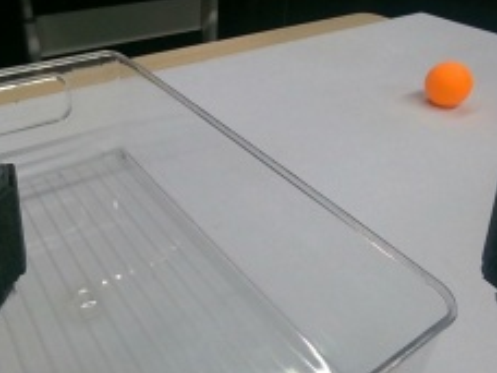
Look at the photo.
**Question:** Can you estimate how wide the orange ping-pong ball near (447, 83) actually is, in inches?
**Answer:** 1.6 in

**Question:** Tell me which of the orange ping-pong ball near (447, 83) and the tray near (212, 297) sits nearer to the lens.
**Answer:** the tray

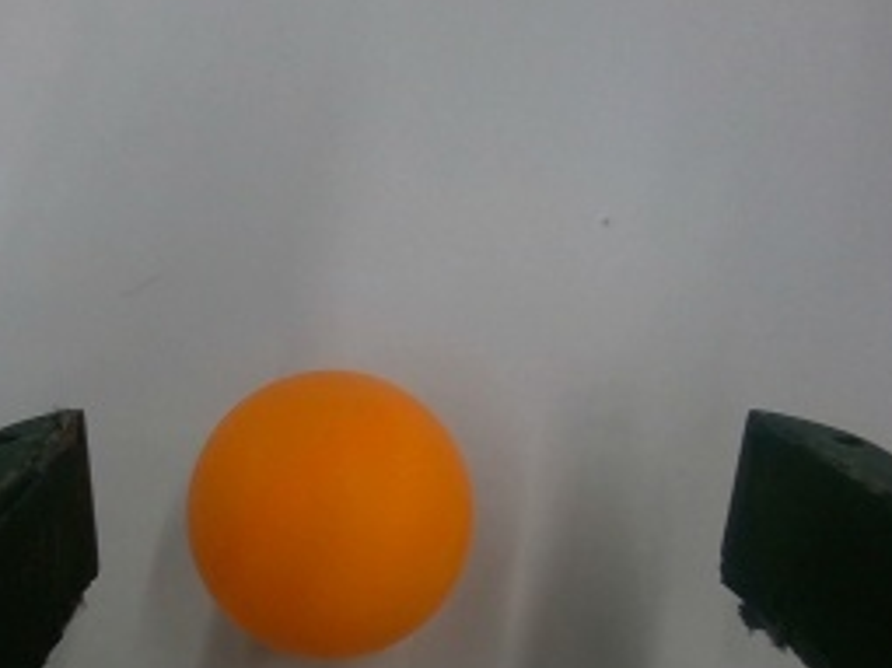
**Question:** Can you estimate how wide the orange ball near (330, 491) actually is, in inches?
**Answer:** 1.5 in

